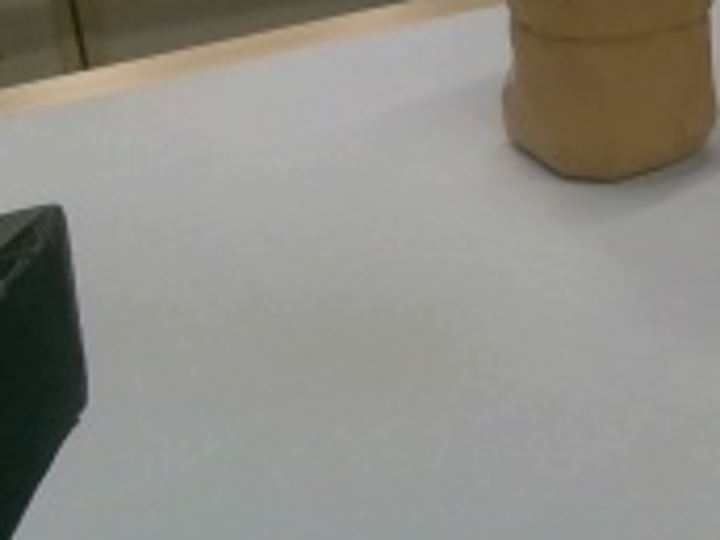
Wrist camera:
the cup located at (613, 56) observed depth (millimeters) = 310
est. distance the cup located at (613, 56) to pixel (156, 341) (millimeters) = 181
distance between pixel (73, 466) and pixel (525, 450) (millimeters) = 111
